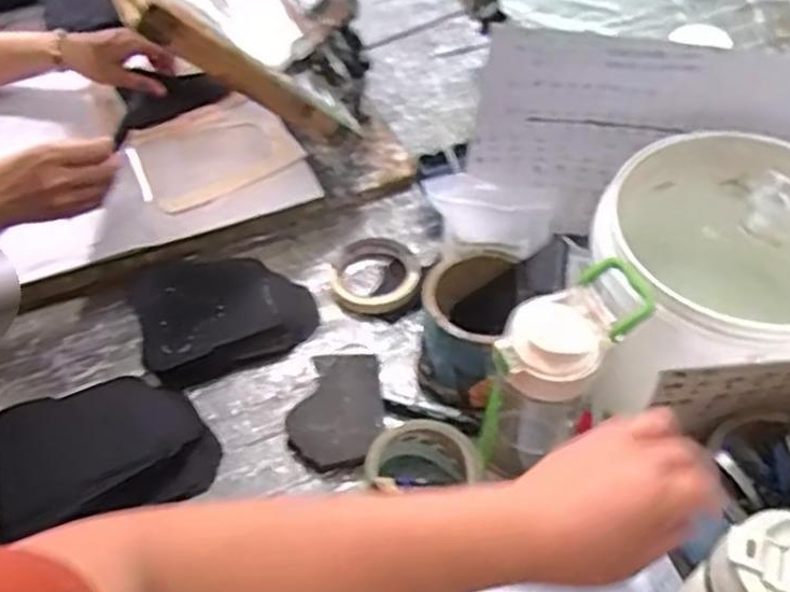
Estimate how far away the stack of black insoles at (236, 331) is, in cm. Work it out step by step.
Edges: (136, 318), (320, 318)
True size: about 18.8 cm
Size in pixels = 320 - 136 = 184 px
Focal length: about 770 px
Depth = focal length * true size / size in pixels = 770 * 18.8 / 184 = 78.7 cm
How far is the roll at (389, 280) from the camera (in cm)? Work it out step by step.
Edges: (329, 276), (422, 276)
True size: about 9.9 cm
Size in pixels = 422 - 329 = 93 px
Depth = focal length * true size / size in pixels = 770 * 9.9 / 93 = 82.0 cm
